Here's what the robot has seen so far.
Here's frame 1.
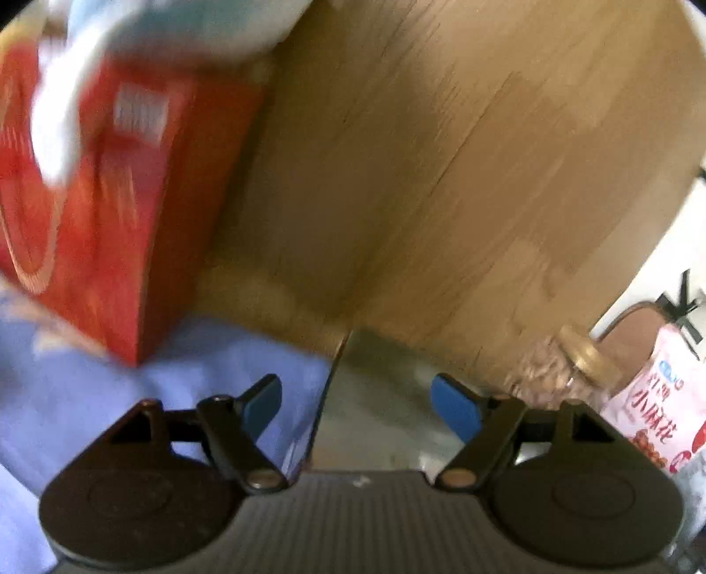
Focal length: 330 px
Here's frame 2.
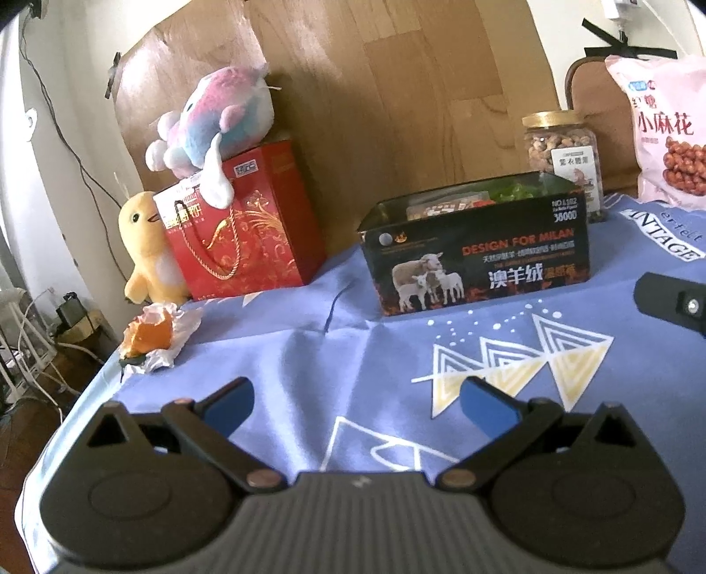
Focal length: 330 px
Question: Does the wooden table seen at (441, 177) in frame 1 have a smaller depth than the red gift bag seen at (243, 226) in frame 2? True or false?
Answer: true

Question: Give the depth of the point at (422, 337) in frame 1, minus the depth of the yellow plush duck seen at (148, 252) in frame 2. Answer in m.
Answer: -0.100

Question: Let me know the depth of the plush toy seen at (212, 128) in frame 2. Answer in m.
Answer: 0.327

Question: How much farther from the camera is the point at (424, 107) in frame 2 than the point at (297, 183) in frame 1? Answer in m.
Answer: 0.150

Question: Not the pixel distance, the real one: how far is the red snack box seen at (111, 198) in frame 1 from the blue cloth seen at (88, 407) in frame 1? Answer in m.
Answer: 0.131

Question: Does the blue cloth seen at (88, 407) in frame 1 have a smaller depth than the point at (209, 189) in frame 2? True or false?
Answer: true

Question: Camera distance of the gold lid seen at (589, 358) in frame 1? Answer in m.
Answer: 0.255

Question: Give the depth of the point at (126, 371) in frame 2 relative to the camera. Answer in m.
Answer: 0.367

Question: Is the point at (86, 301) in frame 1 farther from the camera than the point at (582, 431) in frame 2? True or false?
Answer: true

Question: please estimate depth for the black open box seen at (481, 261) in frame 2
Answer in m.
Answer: 0.260

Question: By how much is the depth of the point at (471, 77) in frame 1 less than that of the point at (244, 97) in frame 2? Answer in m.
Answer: 0.137

